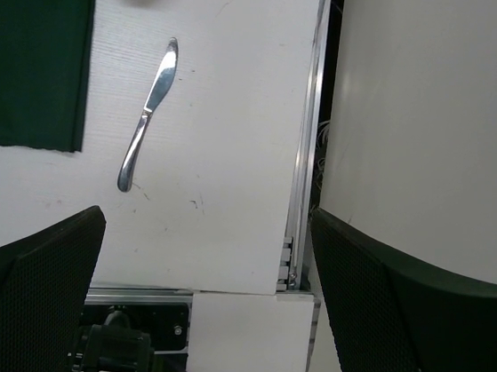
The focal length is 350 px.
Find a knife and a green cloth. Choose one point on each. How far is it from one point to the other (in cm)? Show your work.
Knife: pixel (166, 70), depth ≈ 48.7 cm
Green cloth: pixel (14, 26), depth ≈ 43.9 cm
Gap in the image plane ≈ 19.2 cm
Depth gap = 48.7 - 43.9 = 4.8 cm
Distance = √(gap in the image plane² + depth gap²) = √(19.2² + 4.8²) = 19.8 cm
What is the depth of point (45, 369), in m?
0.100
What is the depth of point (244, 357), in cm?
53.8
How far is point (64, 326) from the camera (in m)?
0.112
